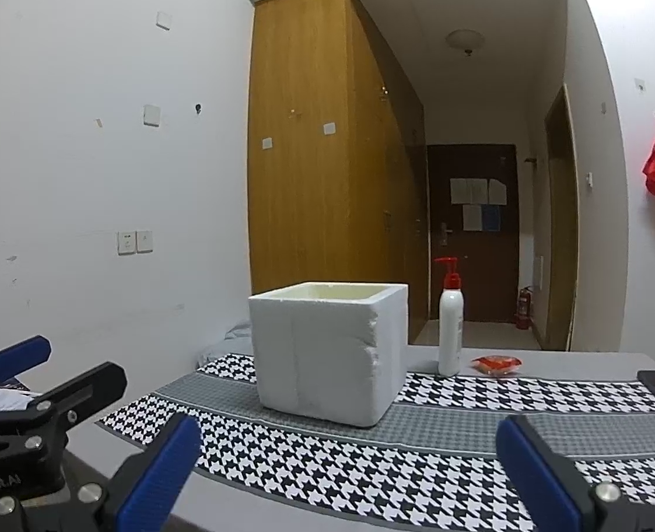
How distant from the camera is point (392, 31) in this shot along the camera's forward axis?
7.536ft

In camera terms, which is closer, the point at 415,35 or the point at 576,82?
the point at 576,82

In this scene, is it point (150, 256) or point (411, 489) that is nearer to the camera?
point (411, 489)

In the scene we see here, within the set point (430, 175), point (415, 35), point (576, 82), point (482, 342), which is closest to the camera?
point (576, 82)

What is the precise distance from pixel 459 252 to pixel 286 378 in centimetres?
379.2

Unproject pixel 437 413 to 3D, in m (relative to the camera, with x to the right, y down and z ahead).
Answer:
(0.149, 0.198, 0.439)

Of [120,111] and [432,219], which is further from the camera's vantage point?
[432,219]

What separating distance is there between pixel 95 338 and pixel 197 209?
0.75 m

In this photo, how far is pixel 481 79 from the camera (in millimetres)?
2973

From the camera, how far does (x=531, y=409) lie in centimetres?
41.4

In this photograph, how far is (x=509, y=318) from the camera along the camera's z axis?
3.69 m

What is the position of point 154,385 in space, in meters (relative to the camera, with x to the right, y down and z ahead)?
(-0.727, 0.474, 1.304)

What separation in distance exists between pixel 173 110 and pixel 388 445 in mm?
1562

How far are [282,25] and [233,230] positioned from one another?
1.27 meters

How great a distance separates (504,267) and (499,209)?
0.67m

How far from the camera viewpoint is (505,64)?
2556 mm

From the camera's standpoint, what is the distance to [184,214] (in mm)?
1502

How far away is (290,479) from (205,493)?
0.09 metres

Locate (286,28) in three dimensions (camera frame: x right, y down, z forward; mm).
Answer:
(-255, -1412, 1761)

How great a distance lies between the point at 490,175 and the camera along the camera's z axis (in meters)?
3.68

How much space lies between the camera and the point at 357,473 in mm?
321

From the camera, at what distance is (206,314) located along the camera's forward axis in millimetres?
1628

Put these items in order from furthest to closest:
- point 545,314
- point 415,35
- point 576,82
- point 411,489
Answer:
point 545,314, point 415,35, point 576,82, point 411,489
